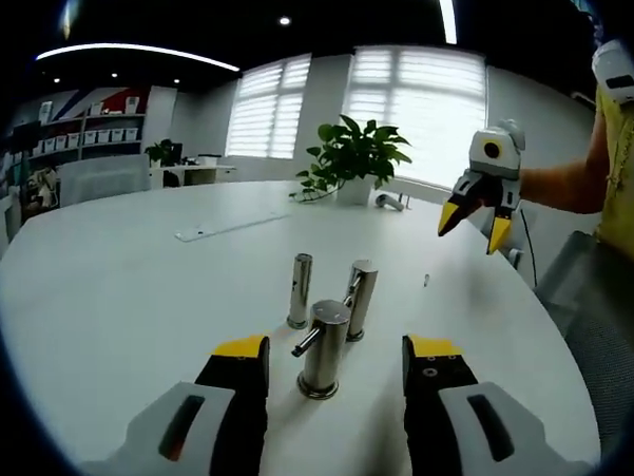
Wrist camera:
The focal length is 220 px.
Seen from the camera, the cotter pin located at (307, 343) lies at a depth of 0.087 meters.
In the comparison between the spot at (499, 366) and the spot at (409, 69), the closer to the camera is the spot at (499, 366).
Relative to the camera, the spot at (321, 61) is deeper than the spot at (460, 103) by 0.725 meters.
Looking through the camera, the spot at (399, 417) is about 0.098 meters away.
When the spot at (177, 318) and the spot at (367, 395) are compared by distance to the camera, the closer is the spot at (367, 395).
